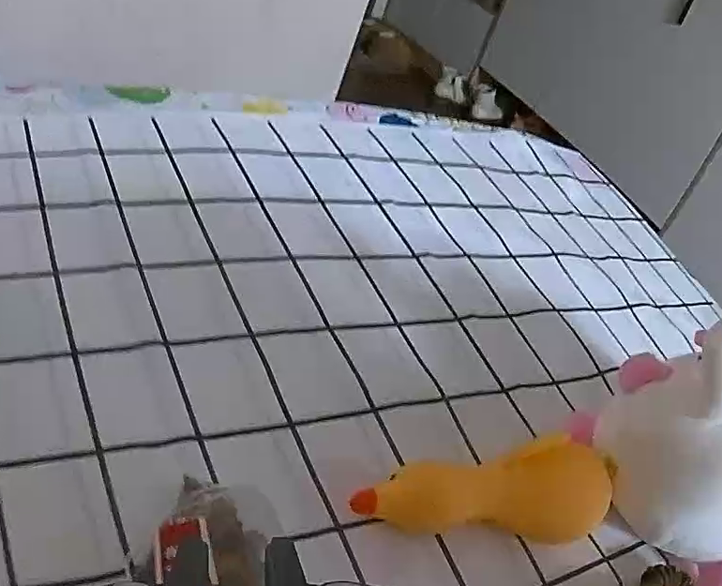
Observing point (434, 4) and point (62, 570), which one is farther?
point (434, 4)

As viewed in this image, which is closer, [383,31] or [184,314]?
[184,314]

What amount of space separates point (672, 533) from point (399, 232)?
220 millimetres

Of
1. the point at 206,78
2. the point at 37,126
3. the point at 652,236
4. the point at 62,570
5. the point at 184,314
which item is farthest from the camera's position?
the point at 206,78

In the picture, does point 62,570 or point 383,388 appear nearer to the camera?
point 62,570

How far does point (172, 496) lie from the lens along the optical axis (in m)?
0.23

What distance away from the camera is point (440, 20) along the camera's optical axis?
8.971ft

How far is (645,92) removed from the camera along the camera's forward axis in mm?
2052

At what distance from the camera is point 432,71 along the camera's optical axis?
272.9cm

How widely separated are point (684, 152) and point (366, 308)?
197.3cm

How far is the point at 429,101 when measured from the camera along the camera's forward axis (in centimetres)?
258.4

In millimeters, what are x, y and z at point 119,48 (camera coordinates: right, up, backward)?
(-380, 415, -1066)

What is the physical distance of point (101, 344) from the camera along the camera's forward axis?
0.865 feet

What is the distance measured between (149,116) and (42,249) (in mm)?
142

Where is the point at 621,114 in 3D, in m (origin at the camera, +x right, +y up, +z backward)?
(0.861, 0.593, -2.147)

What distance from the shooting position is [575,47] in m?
2.24

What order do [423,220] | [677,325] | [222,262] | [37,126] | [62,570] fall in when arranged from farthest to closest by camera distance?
[677,325] → [423,220] → [37,126] → [222,262] → [62,570]

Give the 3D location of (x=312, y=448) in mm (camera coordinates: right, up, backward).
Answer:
(-18, -59, -264)

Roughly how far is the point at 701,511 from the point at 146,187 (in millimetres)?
301

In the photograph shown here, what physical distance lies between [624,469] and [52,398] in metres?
0.23

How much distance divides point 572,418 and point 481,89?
2456 mm

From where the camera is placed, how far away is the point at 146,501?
0.22 metres

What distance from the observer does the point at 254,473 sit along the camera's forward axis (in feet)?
0.81
